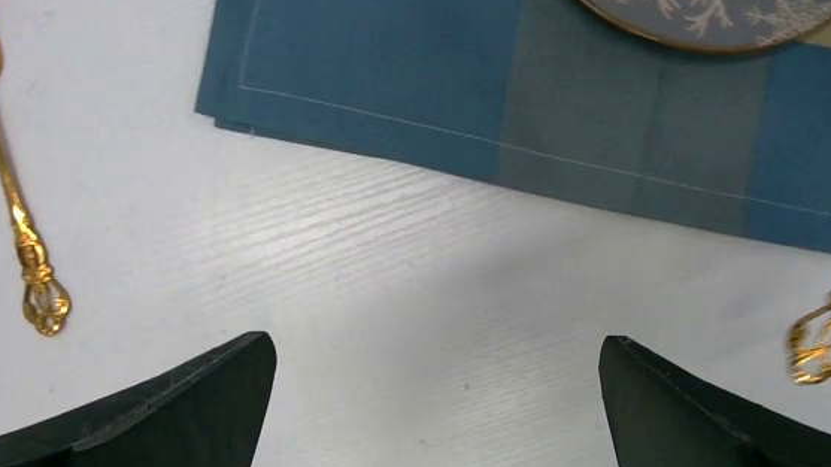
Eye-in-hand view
[request] Which way should a virtual pan shift the view, right or left, so that the gold spoon at pixel (44,296) drifts toward the centre?
[reply] Left.
[request] Seen from the camera, would moving rightward make the gripper's sideways miss of the gold spoon at pixel (44,296) worse?
[reply] Yes.
